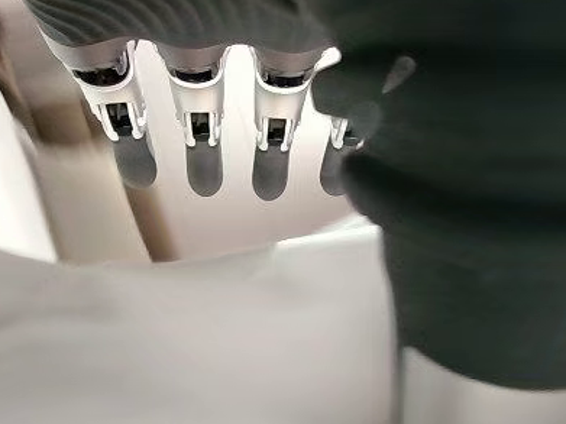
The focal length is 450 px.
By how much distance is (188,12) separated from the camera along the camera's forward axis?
0.282ft

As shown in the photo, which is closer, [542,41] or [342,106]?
[542,41]

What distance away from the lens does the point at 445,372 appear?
69mm

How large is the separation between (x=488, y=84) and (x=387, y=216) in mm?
19

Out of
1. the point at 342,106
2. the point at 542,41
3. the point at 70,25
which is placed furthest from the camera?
the point at 70,25

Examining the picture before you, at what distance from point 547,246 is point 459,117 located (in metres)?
0.02

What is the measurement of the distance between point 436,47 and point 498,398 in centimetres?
5.0

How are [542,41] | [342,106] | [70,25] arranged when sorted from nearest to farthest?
[542,41]
[342,106]
[70,25]

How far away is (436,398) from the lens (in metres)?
0.07

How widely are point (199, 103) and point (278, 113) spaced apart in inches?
1.17

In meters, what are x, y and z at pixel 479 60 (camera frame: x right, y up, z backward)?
(0.019, 0.015, -0.051)

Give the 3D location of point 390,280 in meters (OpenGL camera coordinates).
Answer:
(0.016, -0.011, -0.070)

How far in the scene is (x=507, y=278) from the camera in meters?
0.06

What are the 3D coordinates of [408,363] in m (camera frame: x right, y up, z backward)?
(0.021, -0.025, -0.074)

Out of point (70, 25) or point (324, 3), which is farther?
point (70, 25)

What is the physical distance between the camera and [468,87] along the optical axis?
0.05m

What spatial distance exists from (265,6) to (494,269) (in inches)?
2.18

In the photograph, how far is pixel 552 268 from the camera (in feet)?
0.18

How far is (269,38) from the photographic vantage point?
9.1cm

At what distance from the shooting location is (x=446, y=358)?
0.07 m

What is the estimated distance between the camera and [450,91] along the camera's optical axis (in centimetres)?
5.3

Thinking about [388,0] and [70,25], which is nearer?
[388,0]
